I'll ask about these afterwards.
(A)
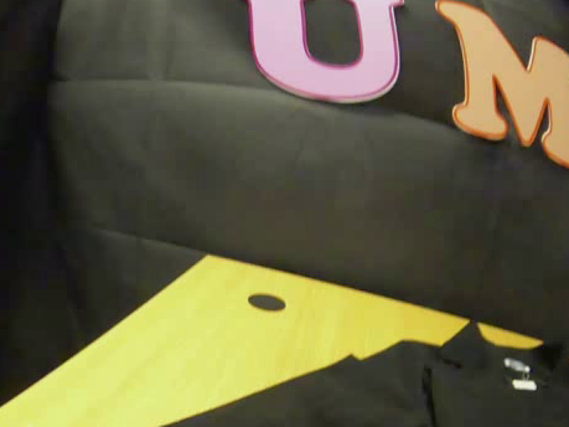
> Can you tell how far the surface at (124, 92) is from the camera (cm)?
Roughly 68.9 centimeters.
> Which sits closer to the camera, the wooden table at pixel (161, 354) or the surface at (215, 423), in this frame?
The surface at (215, 423).
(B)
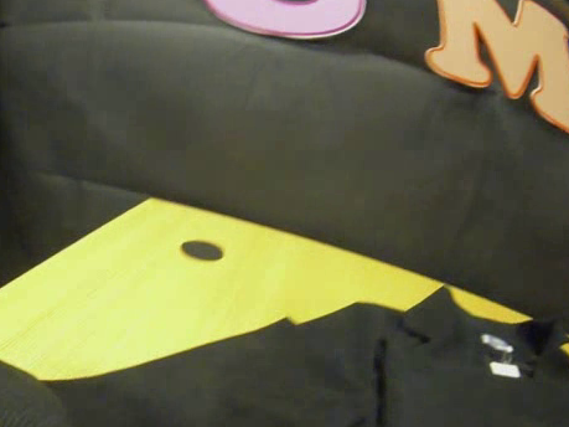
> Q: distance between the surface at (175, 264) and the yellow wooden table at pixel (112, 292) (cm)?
Roughly 9.6 centimeters.
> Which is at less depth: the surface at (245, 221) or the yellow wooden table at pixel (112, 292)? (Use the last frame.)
The yellow wooden table at pixel (112, 292).
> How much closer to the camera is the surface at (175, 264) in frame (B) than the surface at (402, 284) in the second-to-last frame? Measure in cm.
27.5 centimeters.
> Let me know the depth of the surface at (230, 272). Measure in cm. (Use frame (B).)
Roughly 42.6 centimeters.
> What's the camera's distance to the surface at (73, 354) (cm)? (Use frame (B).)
Roughly 23.5 centimeters.
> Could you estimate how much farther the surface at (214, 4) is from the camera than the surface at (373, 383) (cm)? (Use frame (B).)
Roughly 25.8 centimeters.
